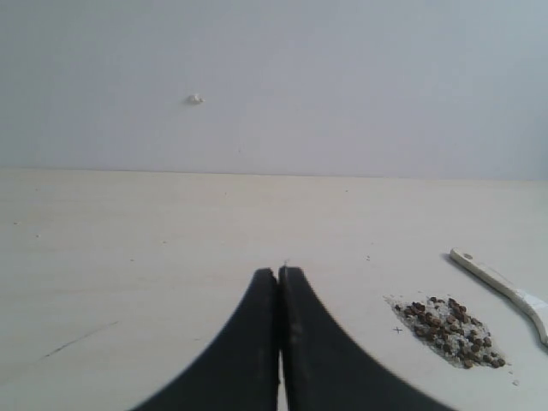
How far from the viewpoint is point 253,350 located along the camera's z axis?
0.250 ft

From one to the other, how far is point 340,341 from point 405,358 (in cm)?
36.5

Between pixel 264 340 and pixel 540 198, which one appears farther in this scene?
pixel 540 198

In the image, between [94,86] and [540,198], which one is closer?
[94,86]

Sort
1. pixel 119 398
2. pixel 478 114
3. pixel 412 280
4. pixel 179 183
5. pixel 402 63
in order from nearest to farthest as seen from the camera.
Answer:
pixel 119 398
pixel 412 280
pixel 179 183
pixel 402 63
pixel 478 114

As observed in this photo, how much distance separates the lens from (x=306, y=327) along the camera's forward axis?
3.30 inches

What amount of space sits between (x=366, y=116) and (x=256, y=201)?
10.93 inches

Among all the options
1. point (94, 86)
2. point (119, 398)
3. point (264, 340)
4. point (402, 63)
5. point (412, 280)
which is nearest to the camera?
point (264, 340)

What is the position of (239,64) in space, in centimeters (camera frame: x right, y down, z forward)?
(-5.0, -18.6, 64.3)

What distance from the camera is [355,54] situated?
0.703 meters

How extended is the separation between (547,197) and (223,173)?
2.311 ft

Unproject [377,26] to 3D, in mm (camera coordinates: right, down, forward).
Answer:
(170, -259, 689)

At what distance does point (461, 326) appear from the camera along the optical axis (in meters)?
0.452

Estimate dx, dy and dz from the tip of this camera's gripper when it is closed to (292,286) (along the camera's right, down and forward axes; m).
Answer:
(0.003, -0.008, -0.017)

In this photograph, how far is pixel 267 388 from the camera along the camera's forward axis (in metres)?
0.065

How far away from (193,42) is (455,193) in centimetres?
58.9

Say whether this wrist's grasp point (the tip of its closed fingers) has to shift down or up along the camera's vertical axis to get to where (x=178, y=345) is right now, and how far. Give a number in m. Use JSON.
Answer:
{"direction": "down", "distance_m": 0.105}

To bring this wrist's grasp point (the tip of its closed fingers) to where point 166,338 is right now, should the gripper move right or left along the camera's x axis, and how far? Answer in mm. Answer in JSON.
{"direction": "left", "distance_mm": 94}

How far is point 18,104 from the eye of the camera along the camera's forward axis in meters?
0.572

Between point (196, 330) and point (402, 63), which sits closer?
point (196, 330)

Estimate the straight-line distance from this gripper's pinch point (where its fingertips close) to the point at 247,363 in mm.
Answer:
48

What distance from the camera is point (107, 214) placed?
54.1cm

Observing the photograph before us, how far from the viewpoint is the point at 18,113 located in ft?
1.892

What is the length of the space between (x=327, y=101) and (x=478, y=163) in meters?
0.422

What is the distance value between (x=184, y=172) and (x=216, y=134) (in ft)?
0.277

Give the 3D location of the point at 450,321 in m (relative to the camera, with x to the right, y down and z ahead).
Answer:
(0.191, 0.145, 0.456)

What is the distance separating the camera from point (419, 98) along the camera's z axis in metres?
0.799
